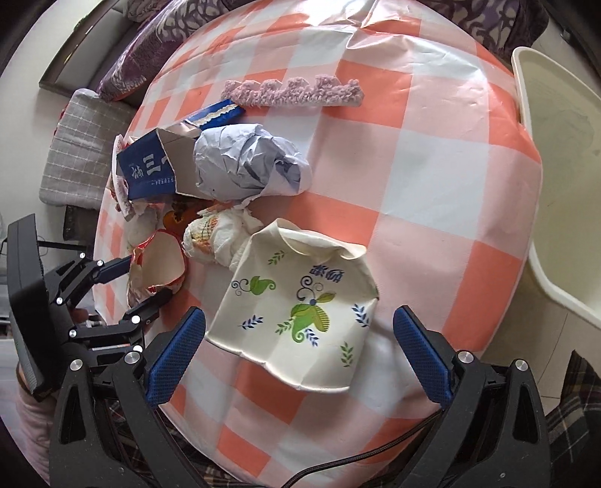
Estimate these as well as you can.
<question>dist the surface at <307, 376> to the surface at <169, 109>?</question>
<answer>approximately 0.353 m</answer>
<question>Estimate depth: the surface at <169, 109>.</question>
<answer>approximately 0.250 m</answer>
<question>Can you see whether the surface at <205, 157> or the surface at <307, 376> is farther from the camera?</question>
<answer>the surface at <205, 157></answer>
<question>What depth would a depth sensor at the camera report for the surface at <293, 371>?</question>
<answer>approximately 0.102 m</answer>
